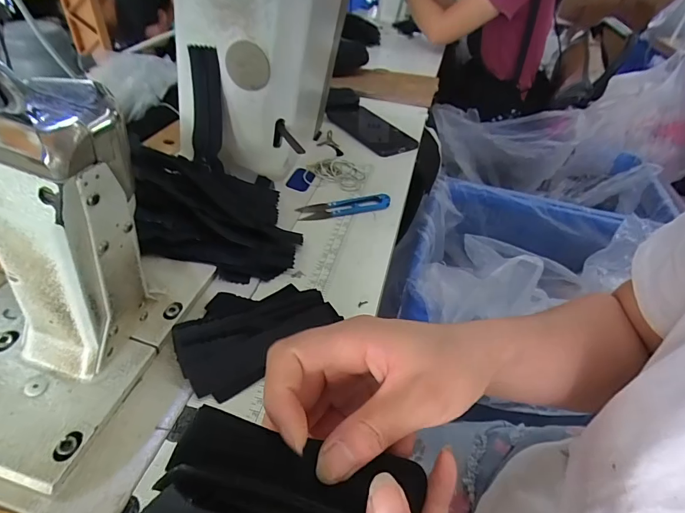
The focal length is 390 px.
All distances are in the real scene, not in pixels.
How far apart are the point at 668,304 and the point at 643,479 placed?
0.127 meters

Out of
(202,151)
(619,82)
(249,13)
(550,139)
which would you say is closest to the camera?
(249,13)

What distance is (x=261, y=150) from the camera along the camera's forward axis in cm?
45.9

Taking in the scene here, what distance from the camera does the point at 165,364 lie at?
0.294 meters

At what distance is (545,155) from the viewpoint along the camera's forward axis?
3.148 ft

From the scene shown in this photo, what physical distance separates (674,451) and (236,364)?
254 millimetres

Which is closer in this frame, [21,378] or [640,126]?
[21,378]

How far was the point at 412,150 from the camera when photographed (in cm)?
59.8

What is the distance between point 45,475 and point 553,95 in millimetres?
1372

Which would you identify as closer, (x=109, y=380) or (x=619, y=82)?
(x=109, y=380)

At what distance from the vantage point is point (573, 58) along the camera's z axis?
3.928 feet

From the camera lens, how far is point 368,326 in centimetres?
20.0

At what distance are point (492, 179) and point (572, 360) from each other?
89.5cm

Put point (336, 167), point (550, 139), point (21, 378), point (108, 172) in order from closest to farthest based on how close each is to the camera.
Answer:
point (108, 172) < point (21, 378) < point (336, 167) < point (550, 139)

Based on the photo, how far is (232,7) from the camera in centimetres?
35.6

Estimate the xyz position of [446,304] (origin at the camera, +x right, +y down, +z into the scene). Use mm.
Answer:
(140, 65, 528)

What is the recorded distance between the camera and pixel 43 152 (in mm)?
178

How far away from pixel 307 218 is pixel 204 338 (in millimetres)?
210

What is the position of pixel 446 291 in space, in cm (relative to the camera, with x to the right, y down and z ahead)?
(14.6, 4.9, 55.0)

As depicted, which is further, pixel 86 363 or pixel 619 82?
pixel 619 82

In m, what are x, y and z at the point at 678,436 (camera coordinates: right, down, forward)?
(0.157, 0.084, 0.183)

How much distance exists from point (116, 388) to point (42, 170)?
15.6 centimetres

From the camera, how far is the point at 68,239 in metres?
0.199
